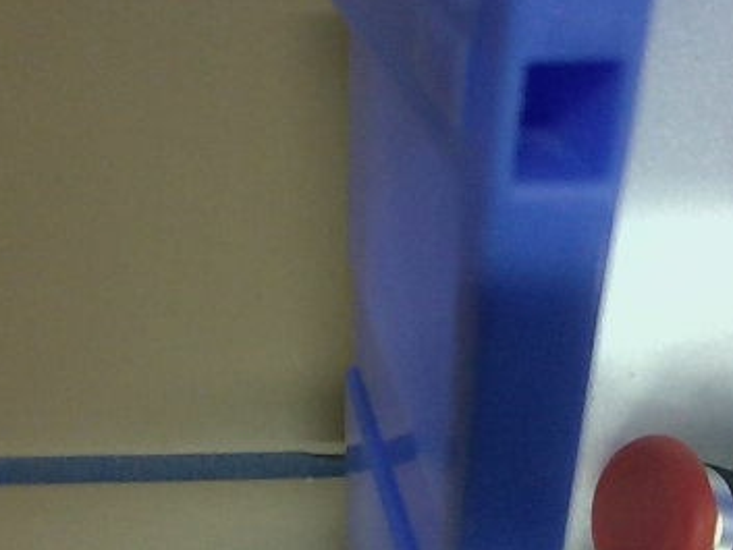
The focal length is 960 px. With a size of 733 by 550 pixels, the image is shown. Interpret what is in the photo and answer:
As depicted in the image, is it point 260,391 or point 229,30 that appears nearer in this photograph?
point 229,30

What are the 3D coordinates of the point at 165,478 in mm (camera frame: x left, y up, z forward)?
(62, -63, 299)

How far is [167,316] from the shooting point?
0.282 m

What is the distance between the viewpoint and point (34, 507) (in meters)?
0.297

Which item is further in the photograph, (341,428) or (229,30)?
(341,428)

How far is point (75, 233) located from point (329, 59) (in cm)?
8.5

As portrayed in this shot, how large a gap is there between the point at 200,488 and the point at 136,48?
0.442ft

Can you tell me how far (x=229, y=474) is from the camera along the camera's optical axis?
30.1 cm

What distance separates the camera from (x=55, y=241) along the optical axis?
27.1 cm

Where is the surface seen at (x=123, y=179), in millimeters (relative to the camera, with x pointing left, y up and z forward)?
(66, 26, 267)

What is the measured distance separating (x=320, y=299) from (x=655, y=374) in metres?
0.099

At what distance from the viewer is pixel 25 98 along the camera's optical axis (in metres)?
0.256

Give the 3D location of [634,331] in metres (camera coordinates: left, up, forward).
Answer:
(-0.066, -0.014, 0.233)

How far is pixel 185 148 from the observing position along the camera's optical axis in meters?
0.265

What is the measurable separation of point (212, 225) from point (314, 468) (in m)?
0.085

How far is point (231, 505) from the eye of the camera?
1.000 ft

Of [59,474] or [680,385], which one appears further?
[59,474]

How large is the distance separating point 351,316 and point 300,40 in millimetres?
78

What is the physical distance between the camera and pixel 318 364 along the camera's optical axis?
11.47 inches

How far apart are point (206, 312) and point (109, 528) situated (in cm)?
7.9

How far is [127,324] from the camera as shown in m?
0.281
